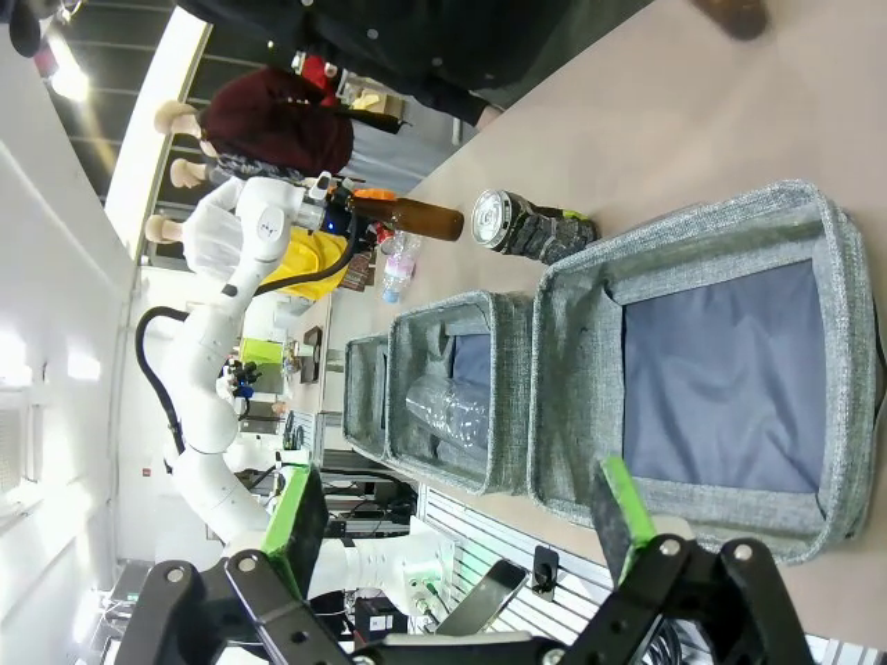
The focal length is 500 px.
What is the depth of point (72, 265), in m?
3.074
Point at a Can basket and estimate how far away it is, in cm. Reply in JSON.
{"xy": [848, 376], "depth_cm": 19.9}
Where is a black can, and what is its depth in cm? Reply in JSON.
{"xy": [521, 225], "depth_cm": 45.6}
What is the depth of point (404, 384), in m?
0.752
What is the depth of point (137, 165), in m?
4.790
